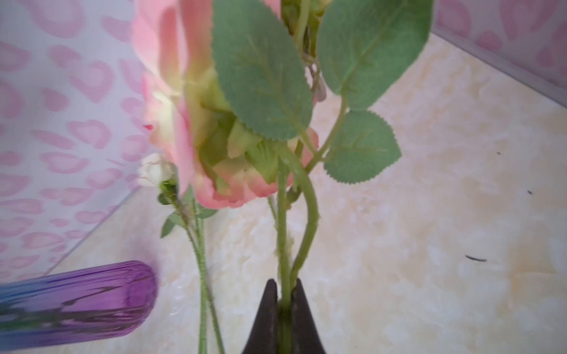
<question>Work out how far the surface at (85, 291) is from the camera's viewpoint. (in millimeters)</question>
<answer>272 millimeters.</answer>
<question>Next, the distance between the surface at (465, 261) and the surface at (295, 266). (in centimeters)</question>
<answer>20.0 centimeters.</answer>
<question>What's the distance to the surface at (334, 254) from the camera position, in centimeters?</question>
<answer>23.7 centimeters.</answer>
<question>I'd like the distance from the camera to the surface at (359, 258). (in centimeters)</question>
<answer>22.5 centimeters.</answer>
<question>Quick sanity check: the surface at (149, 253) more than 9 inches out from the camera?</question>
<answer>Yes.</answer>
